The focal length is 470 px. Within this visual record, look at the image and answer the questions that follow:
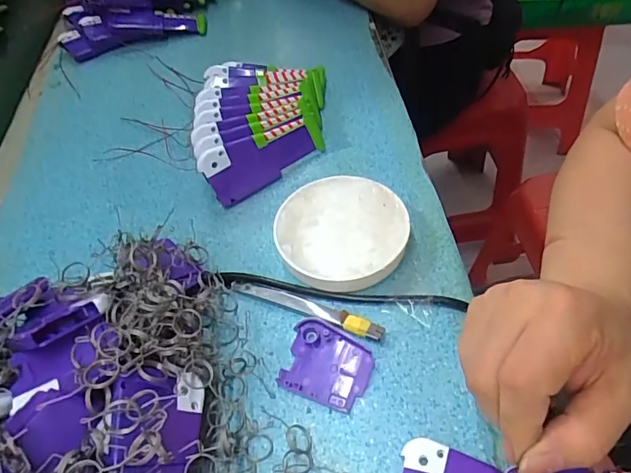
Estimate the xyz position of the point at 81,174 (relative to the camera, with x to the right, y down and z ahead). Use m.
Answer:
(-0.232, -0.062, 0.479)

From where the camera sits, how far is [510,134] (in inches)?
38.90

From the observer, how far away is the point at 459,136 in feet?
2.936

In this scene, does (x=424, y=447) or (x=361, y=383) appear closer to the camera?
(x=424, y=447)

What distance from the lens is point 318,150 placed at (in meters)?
0.462

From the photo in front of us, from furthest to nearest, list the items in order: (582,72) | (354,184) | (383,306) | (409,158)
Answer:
(582,72)
(409,158)
(354,184)
(383,306)

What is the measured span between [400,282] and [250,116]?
0.215 m

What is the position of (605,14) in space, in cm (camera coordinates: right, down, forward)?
(66.9, -51.1, 103.3)

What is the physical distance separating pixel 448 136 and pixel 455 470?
708 millimetres

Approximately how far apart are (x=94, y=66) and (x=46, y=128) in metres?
0.121

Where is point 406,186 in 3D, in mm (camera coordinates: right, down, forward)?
(85, -47, 428)

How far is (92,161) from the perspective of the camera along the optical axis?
48.7 centimetres

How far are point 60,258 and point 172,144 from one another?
0.491ft

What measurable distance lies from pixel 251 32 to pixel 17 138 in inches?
12.17

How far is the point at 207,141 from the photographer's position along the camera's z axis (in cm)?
42.2

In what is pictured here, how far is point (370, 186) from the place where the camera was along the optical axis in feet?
1.296

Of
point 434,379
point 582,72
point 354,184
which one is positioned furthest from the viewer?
point 582,72

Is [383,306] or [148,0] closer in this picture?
[383,306]

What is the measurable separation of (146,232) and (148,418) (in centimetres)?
21.1

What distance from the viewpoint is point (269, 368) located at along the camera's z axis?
13.27 inches

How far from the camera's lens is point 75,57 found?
2.013ft

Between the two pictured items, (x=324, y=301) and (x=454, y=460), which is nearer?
(x=454, y=460)

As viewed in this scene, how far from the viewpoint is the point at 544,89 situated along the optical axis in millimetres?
1580
